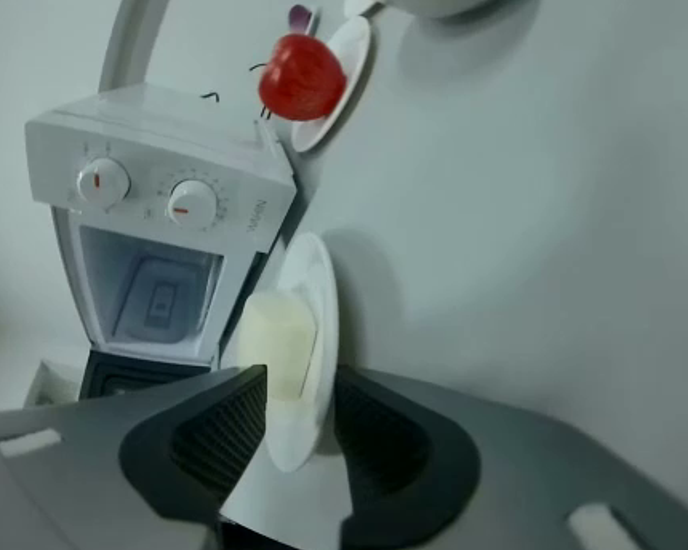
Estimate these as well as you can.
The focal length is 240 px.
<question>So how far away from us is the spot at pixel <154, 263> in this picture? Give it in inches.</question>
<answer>18.9 inches.</answer>
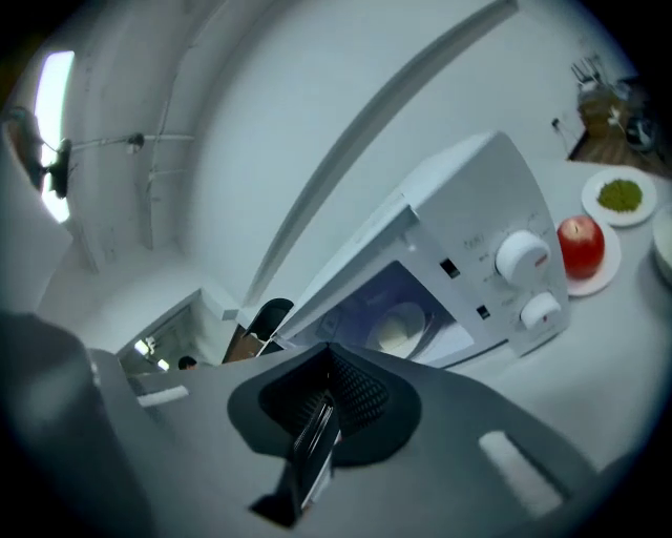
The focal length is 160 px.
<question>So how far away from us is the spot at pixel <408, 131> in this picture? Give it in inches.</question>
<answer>32.7 inches.</answer>
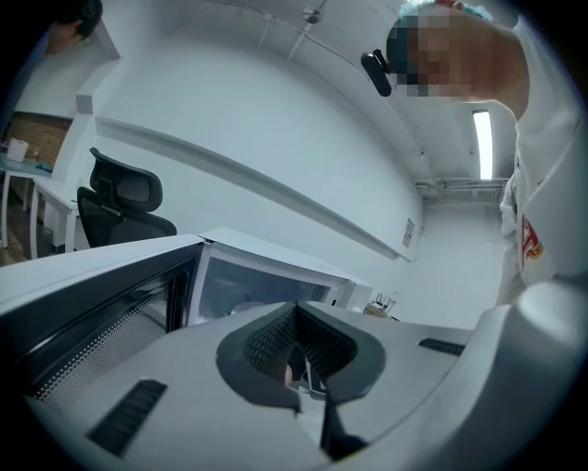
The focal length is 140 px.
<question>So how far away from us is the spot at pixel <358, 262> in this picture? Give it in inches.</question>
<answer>77.8 inches.</answer>
